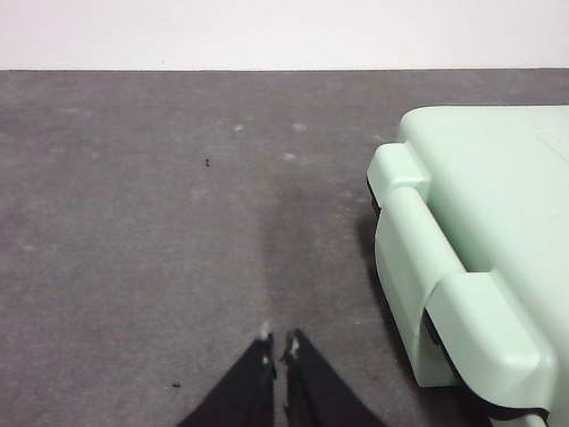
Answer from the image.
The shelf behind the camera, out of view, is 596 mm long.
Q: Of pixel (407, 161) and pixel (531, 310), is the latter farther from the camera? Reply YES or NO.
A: NO
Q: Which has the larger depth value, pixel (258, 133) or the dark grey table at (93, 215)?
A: pixel (258, 133)
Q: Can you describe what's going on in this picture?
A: A robot gripper's dark fingers reach in from the bottom over a mostly bare, dark grey surface with a few small specks and faint marks. On the right is part of a pale mint-green object with rounded edges and what look like hinges along its side. A plain white area runs along the top of the view.
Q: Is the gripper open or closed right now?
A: It looks almost closed, with only a narrow gap between its fingertips.
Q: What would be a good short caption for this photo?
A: Gripper beside a mint-green hinged object
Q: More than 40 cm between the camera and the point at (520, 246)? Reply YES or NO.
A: NO
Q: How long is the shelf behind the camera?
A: The shelf is 596 mm long.
